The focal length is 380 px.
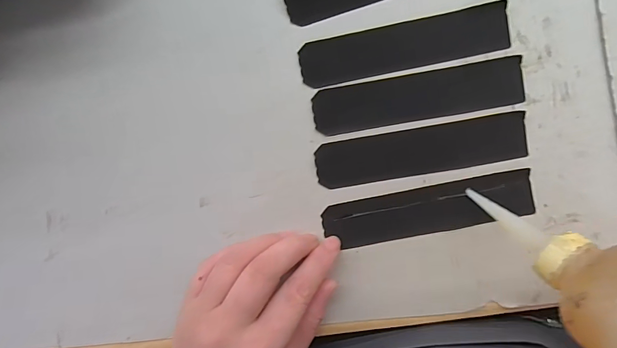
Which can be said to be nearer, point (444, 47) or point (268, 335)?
point (268, 335)

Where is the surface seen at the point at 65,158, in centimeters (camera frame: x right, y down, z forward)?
(-23.3, -1.5, 36.7)

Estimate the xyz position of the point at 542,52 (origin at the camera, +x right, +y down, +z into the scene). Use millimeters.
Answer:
(156, -80, 250)

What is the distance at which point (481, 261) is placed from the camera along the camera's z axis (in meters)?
0.26

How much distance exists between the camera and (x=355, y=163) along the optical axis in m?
0.27

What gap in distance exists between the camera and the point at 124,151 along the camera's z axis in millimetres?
384

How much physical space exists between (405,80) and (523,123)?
83 millimetres

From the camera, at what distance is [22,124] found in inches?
13.24

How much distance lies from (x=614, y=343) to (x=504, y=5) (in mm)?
203

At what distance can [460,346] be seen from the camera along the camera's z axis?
24.8cm

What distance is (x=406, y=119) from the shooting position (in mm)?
268

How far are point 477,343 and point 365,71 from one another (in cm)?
19.5

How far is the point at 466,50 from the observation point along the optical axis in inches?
10.04

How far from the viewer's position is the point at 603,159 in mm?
247

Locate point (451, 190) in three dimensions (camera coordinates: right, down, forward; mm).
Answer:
(97, 11, 256)

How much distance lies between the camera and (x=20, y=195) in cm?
34.5

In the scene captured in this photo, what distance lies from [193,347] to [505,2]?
293 millimetres

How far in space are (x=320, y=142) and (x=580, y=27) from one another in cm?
18.7

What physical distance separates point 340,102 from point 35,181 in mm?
294

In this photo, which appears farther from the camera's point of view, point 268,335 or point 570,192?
point 570,192
